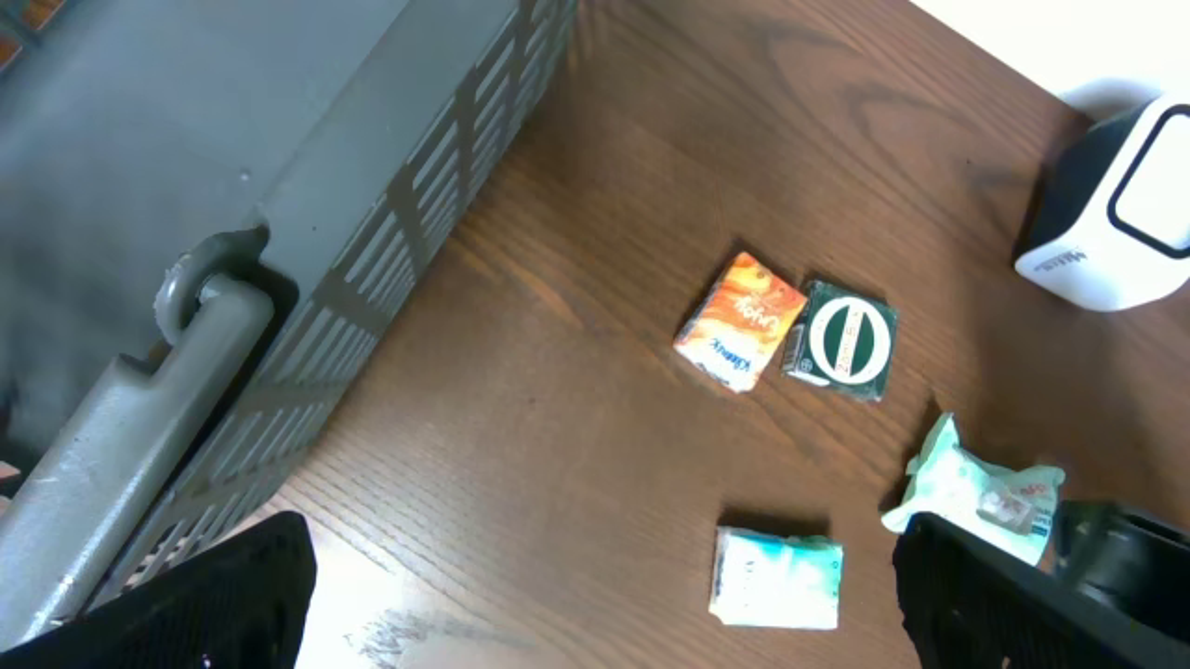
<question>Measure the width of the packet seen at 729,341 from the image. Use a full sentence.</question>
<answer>For the packet seen at 729,341, the width is 5.1 cm.</answer>
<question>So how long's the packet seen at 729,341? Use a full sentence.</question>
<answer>The estimate for the length of the packet seen at 729,341 is 7.4 cm.</answer>
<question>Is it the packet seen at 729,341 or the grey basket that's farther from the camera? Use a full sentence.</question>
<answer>Between the packet seen at 729,341 and the grey basket, the greater distance from the camera belongs to the packet.</answer>
